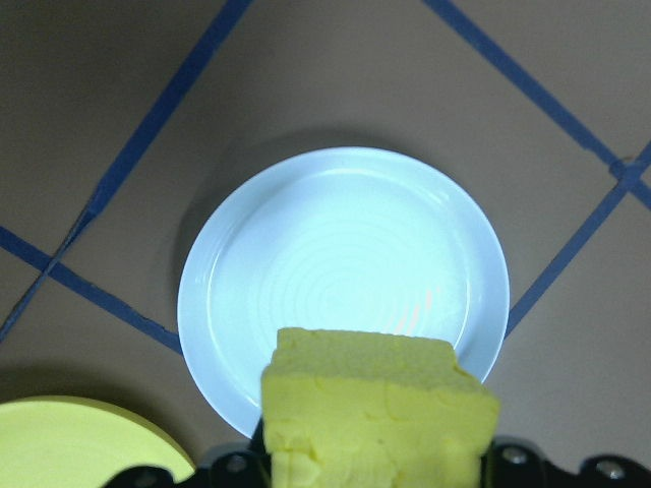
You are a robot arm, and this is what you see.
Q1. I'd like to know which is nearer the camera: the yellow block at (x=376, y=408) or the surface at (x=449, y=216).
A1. When the yellow block at (x=376, y=408) and the surface at (x=449, y=216) are compared by distance to the camera, the closer is the yellow block at (x=376, y=408).

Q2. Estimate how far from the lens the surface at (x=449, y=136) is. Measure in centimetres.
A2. In this image, the depth of the surface at (x=449, y=136) is roughly 26 centimetres.

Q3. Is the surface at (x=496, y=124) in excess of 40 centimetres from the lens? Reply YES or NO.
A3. NO

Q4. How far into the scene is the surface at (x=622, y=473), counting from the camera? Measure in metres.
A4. The surface at (x=622, y=473) is at a depth of 0.10 metres.

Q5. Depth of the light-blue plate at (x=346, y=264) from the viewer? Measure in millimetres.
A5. The range from the camera to the light-blue plate at (x=346, y=264) is 270 millimetres.

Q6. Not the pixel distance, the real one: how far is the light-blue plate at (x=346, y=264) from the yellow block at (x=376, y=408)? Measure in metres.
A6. The segment joining the light-blue plate at (x=346, y=264) and the yellow block at (x=376, y=408) has a length of 0.15 metres.

